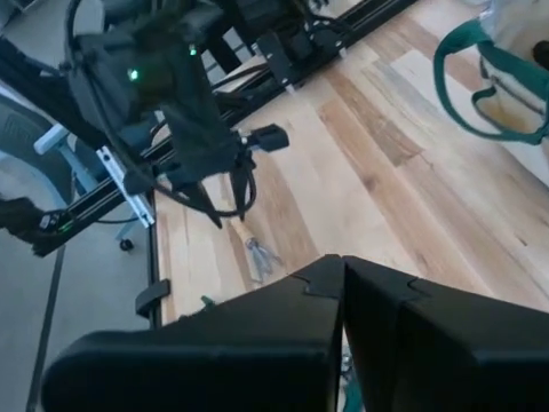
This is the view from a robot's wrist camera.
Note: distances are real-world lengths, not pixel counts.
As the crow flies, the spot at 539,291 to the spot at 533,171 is 10 cm.
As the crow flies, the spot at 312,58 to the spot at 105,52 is 39 cm.
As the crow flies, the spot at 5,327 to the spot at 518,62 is 286 cm.
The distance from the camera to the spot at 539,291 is 29 cm.
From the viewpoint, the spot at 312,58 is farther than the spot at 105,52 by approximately 31 cm.
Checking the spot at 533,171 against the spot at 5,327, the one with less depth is the spot at 533,171.
